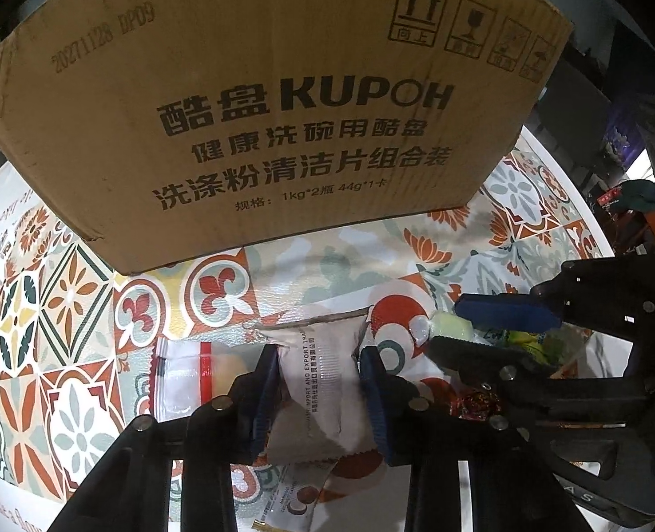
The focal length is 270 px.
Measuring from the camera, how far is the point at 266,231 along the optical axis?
0.14 meters

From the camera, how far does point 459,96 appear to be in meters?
0.08

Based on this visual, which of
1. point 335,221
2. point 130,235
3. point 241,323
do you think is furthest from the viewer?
point 335,221

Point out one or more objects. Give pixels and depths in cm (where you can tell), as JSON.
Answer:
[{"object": "white snack packet", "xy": [319, 382], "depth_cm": 10.6}, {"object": "tablecloth", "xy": [79, 338]}, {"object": "coconut-print sachet", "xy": [288, 511], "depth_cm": 8.2}, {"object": "large brown KUPOH cardboard box", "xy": [279, 116], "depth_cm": 7.9}]

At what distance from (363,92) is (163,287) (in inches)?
5.42

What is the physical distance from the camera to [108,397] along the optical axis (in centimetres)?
10.2

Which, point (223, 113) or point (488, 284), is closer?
point (223, 113)

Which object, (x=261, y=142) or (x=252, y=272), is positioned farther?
(x=252, y=272)

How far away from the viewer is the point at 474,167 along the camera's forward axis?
0.13 metres

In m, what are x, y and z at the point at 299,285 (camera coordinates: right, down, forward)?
(-0.014, 0.010, 0.141)

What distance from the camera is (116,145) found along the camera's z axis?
2.45 inches

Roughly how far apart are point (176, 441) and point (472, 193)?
19.9cm

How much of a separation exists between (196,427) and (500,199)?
0.790 feet

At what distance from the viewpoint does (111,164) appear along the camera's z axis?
0.07 meters

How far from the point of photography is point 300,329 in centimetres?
11.7

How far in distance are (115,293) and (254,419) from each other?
0.13 m

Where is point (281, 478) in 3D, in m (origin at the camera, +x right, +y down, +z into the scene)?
(-0.020, 0.096, 0.095)

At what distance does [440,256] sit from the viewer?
15.5 centimetres
